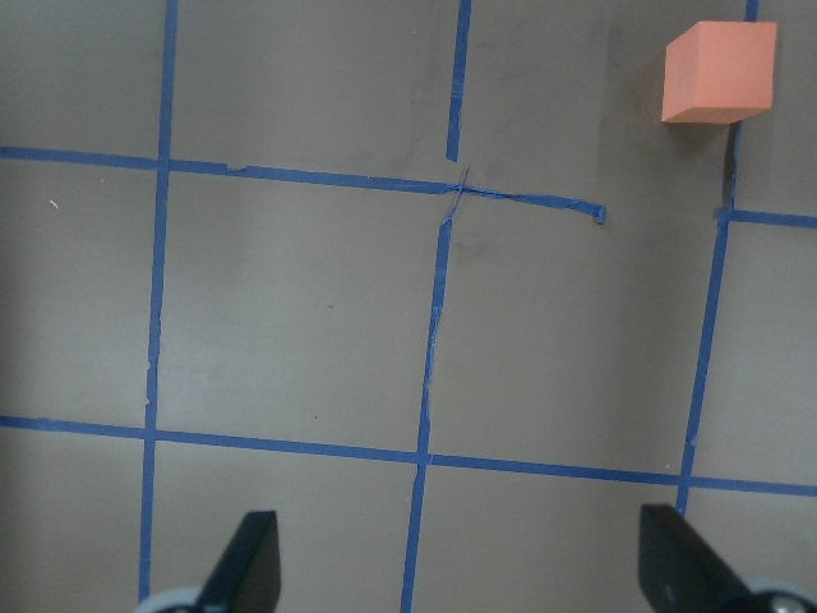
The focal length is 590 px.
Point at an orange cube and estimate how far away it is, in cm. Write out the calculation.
Pixel: (719, 69)
Edges: (665, 70), (772, 73)
Size in pixels = sqrt((772 - 665)^2 + (73 - 70)^2) = 107 px
Real size ≈ 7.9 cm
Depth = focal length * real size / size in pixels = 590 * 7.9 / 107 = 43.6 cm
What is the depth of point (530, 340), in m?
0.52
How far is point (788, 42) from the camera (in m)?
0.49
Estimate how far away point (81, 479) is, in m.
0.54
